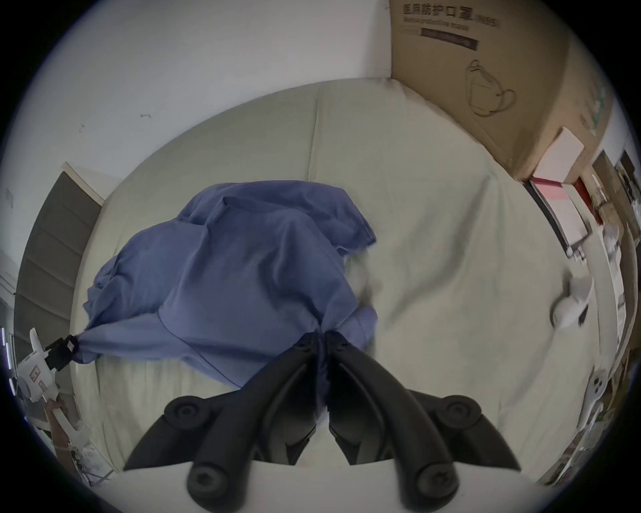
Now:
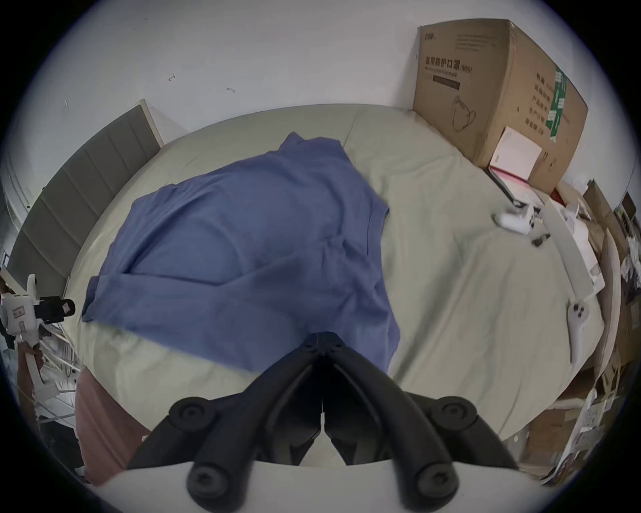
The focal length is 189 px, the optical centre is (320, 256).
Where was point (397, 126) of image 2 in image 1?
[387, 116]
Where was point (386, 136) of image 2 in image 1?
[380, 148]
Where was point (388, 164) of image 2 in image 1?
[405, 249]
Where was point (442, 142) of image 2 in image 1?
[462, 136]
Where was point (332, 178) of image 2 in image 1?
hidden
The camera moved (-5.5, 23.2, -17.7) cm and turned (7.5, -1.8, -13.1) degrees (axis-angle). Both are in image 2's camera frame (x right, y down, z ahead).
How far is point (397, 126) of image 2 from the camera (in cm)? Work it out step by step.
Match in image 1: (387, 116)
Lens distortion: too large to triangulate
Estimated depth ≈ 50.3 cm
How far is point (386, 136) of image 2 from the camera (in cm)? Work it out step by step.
Match in image 1: (380, 148)
Lens distortion: too large to triangulate
Estimated depth ≈ 44.4 cm
